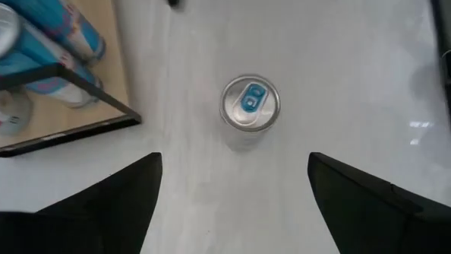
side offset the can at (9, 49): 6.4 inches to the left.
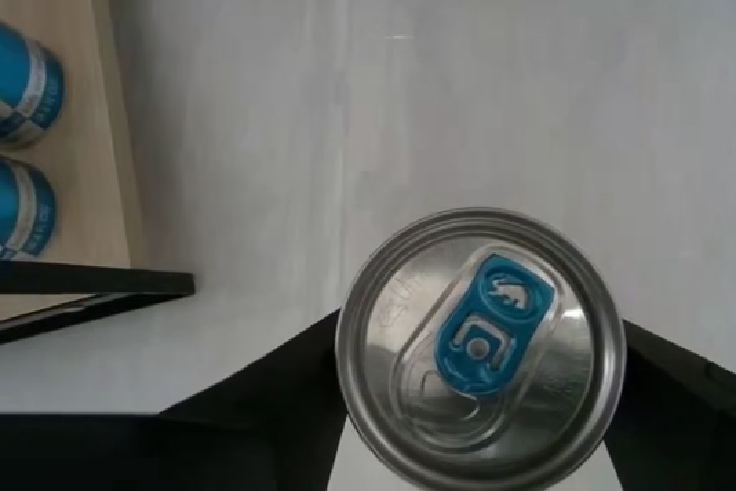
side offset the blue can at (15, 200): 6.9 inches to the left.
